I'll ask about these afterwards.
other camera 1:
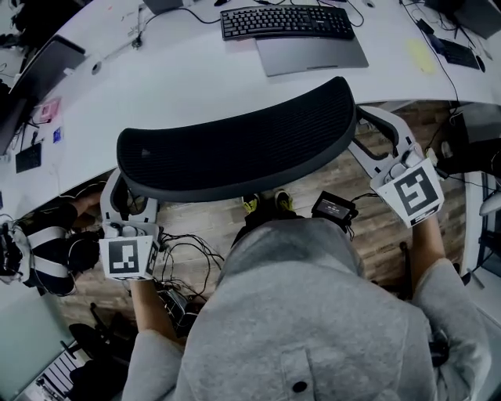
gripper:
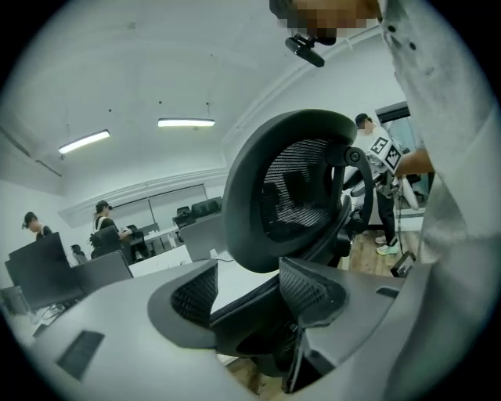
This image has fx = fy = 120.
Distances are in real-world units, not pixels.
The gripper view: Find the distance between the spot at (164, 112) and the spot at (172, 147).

3.9 feet

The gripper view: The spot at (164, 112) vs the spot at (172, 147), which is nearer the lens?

the spot at (164, 112)

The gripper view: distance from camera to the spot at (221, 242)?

2.7 feet

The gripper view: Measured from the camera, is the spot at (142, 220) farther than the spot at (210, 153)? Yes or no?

no

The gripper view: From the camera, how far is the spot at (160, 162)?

9.4 feet

